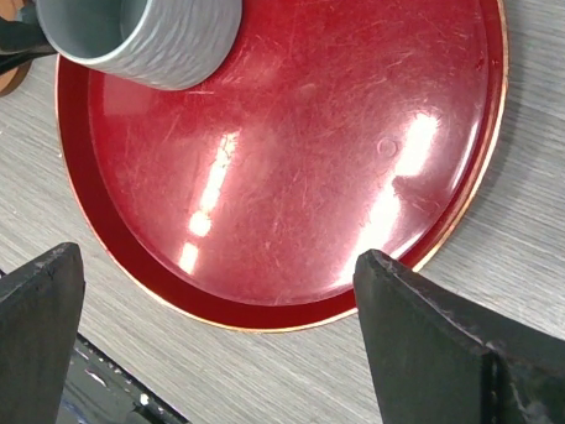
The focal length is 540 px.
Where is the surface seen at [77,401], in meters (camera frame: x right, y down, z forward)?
(-0.172, 0.158, 0.436)

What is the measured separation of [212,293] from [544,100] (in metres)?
0.230

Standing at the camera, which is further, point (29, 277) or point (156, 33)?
point (156, 33)

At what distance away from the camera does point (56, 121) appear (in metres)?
0.384

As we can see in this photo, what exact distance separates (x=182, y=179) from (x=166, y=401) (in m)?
0.168

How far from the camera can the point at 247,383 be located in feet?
1.206

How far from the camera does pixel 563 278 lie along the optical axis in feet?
0.934

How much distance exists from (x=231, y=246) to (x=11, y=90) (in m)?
0.249

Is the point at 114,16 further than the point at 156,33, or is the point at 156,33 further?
the point at 114,16

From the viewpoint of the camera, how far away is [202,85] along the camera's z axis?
0.358 metres

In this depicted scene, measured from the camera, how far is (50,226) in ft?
1.425

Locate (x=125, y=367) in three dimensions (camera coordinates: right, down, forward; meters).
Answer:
(-0.124, 0.122, 0.413)

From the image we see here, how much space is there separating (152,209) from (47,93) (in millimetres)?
143

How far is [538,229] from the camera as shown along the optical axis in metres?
0.287

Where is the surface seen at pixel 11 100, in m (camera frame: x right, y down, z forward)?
(-0.236, -0.097, 0.441)

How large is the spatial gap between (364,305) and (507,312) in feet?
0.595

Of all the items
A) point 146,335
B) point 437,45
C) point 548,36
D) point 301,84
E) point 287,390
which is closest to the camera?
point 548,36

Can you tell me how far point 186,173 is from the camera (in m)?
0.370

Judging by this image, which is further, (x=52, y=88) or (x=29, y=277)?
(x=52, y=88)

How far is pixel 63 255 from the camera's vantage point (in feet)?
0.420

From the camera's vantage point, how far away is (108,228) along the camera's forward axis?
1.263ft

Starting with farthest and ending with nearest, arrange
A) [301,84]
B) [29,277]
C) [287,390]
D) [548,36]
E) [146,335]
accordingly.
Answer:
[146,335] > [287,390] > [301,84] > [548,36] > [29,277]
